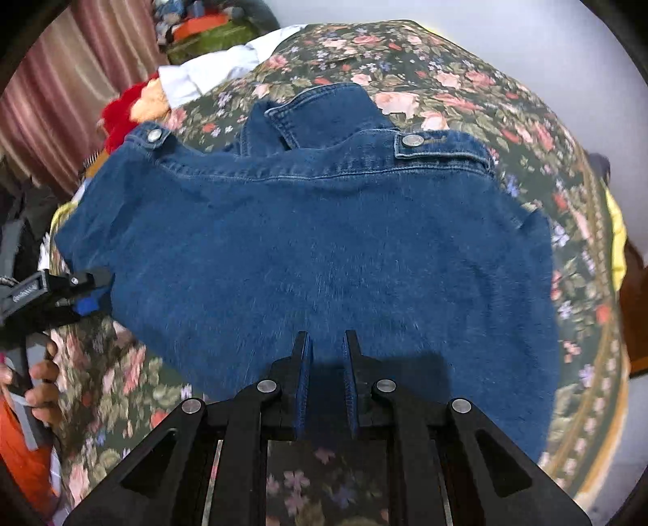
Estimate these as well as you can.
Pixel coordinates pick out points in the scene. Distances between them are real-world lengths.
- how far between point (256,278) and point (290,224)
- around 2 inches
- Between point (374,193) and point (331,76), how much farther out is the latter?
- around 7 inches
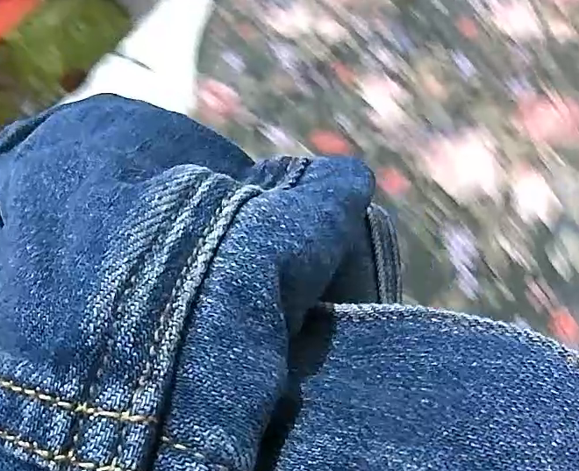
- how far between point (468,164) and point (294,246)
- around 12 inches
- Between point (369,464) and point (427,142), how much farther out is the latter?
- around 13 inches
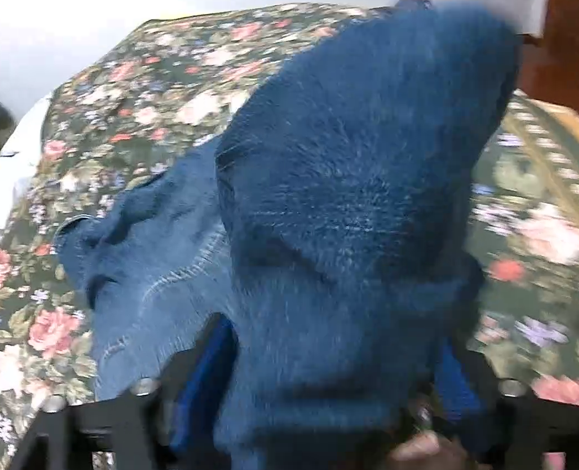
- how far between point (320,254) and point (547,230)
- around 8 inches
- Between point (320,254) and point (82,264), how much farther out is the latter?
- around 8 inches
